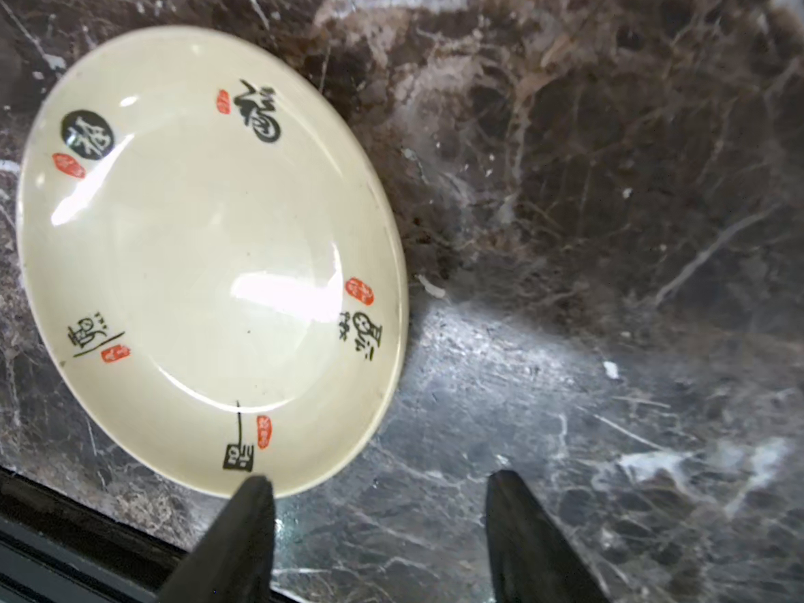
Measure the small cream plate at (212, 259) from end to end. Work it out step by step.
Actual size: about 14.7 cm
Edge pixels: (125, 34), (299, 490)
Apparent size = sqrt((299 - 125)^2 + (490 - 34)^2) = 488 px
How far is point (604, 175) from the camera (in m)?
0.125
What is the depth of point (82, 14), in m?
0.164
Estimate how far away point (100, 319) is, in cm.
17.7
